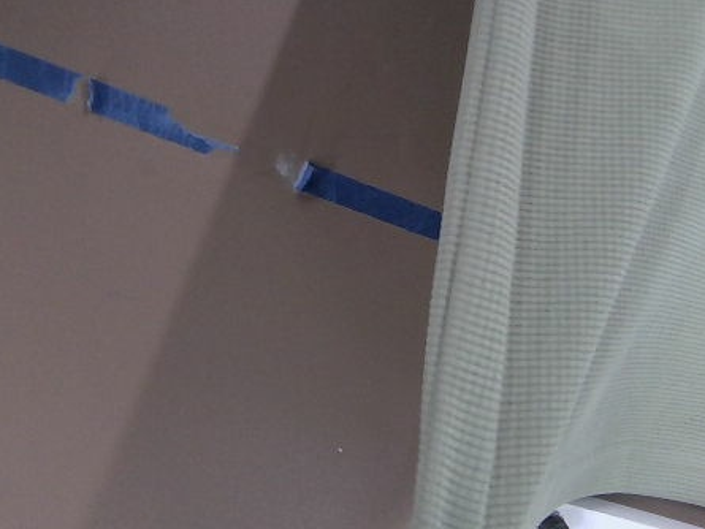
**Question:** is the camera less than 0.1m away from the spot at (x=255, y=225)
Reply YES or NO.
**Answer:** NO

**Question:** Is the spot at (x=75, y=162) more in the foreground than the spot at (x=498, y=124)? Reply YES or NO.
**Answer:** NO

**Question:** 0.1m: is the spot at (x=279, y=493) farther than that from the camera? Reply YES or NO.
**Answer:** YES

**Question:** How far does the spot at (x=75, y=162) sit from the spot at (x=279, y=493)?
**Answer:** 0.140m

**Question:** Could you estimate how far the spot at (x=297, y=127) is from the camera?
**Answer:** 0.249m

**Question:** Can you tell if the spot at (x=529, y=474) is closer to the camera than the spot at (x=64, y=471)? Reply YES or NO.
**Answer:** YES

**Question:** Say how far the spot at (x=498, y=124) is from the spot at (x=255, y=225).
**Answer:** 0.111m

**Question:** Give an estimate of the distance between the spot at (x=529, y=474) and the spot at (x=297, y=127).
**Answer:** 0.135m

